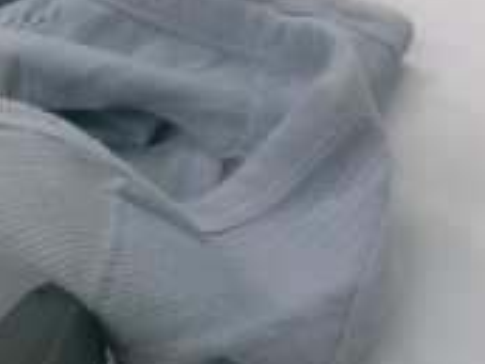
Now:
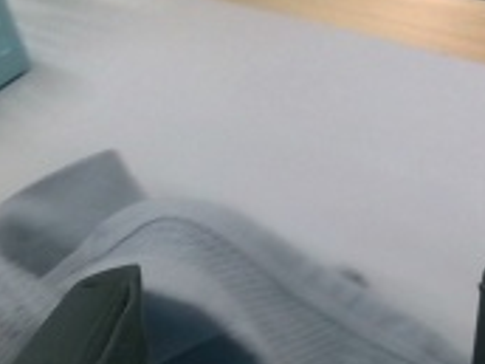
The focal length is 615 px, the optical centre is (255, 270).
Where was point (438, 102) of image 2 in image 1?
out of view
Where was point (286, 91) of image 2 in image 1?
out of view
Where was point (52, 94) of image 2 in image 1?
out of view
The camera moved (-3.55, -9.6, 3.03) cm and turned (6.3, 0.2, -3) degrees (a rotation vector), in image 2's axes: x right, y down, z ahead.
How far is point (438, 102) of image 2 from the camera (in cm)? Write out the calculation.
Same point in image 1: out of view, so can't triangulate
Depth by eye ≈ 30.1 cm
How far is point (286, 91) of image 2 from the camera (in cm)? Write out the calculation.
Same point in image 1: out of view, so can't triangulate
Depth by eye ≈ 32.8 cm
